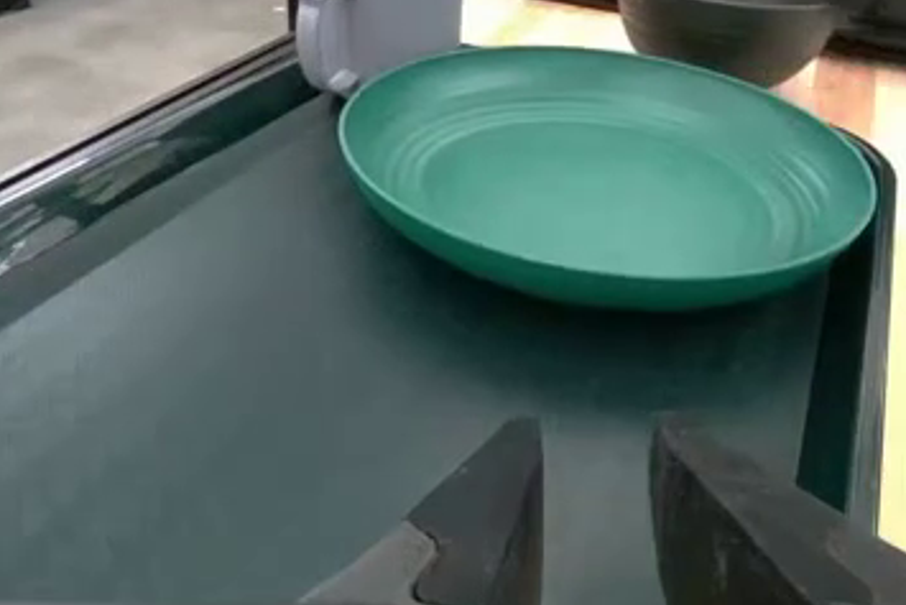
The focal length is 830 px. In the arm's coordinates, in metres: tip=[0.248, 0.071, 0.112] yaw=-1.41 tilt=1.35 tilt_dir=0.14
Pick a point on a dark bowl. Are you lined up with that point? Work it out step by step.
Dark bowl: pixel (723, 8)
Where the gripper would land, going straight down: below the picture
Offset right in the picture ≈ 0.104 m
Offset up in the picture ≈ 0.417 m
Picture right, in the arm's axes = (cos(yaw), sin(yaw)) = (cos(-1.41), sin(-1.41)) = (0.160, -0.987)
Picture up, in the arm's axes = (-sin(yaw), cos(yaw)) = (0.987, 0.160)
Move = offset right × picture right + offset up × picture up = 0.104 × (0.160, -0.987) + 0.417 × (0.987, 0.160) = (0.428, -0.036) m
Target = tip + move = (0.248, 0.071) + (0.428, -0.036) = (0.676, 0.035) m
Distance to move = √(0.428² + (-0.036)²) = 0.430 m
Lined up (within 0.02 m)? 0.430 ≥ 0.02, so no
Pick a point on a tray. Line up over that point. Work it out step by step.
Tray: pixel (123, 394)
Where the gripper would land, going straight down: below the picture
Offset right in the picture ≈ -0.141 m
Offset up in the picture ≈ 0.139 m
Picture right, in the arm's axes = (cos(yaw), sin(yaw)) = (cos(-1.41), sin(-1.41)) = (0.160, -0.987)
Picture up, in the arm's axes = (-sin(yaw), cos(yaw)) = (0.987, 0.160)
Move = offset right × picture right + offset up × picture up = -0.141 × (0.160, -0.987) + 0.139 × (0.987, 0.160) = (0.115, 0.161) m
Target = tip + move = (0.248, 0.071) + (0.115, 0.161) = (0.363, 0.232) m
Distance to move = √(0.115² + 0.161²) = 0.198 m
Lined up before the move (within 0.02 m)? 0.198 ≥ 0.02, so no
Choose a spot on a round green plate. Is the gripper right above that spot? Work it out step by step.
Round green plate: pixel (611, 177)
Where the gripper would land, going straight down: below the picture
Offset right in the picture ≈ 0.040 m
Offset up in the picture ≈ 0.321 m
Picture right, in the arm's axes = (cos(yaw), sin(yaw)) = (cos(-1.41), sin(-1.41)) = (0.160, -0.987)
Picture up, in the arm's axes = (-sin(yaw), cos(yaw)) = (0.987, 0.160)
Move = offset right × picture right + offset up × picture up = 0.040 × (0.160, -0.987) + 0.321 × (0.987, 0.160) = (0.323, 0.012) m
Target = tip + move = (0.248, 0.071) + (0.323, 0.012) = (0.571, 0.083) m
Distance to move = √(0.323² + 0.012²) = 0.323 m
Lined up (within 0.02 m)? 0.323 ≥ 0.02, so no
